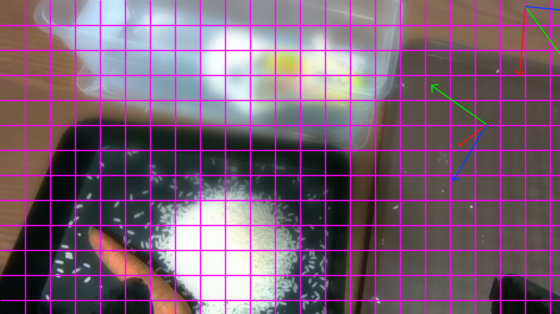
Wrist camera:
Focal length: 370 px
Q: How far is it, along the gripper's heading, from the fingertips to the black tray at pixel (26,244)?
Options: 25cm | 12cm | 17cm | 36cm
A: 17cm
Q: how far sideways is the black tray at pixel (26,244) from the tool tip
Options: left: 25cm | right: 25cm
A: left: 25cm
